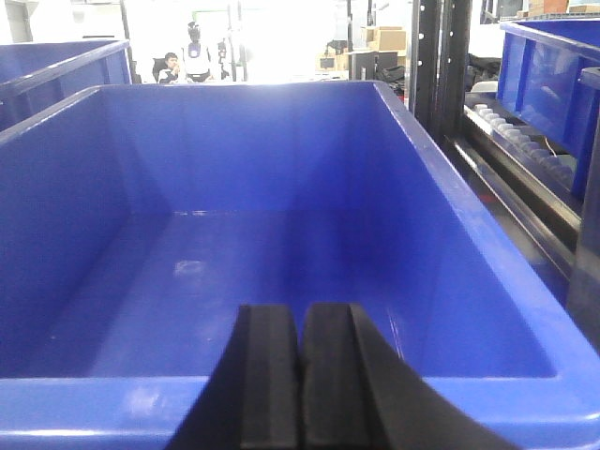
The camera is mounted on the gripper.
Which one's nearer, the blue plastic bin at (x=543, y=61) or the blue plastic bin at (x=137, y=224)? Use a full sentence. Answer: In the comparison between the blue plastic bin at (x=543, y=61) and the blue plastic bin at (x=137, y=224), the closer to the camera is the blue plastic bin at (x=137, y=224).
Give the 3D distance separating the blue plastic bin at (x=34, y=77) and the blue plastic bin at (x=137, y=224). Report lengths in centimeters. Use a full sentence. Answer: The blue plastic bin at (x=34, y=77) and the blue plastic bin at (x=137, y=224) sit about 25.8 centimeters from each other.
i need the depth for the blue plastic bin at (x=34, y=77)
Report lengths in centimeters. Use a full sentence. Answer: In camera coordinates, the blue plastic bin at (x=34, y=77) has a depth of 64.1 centimeters.
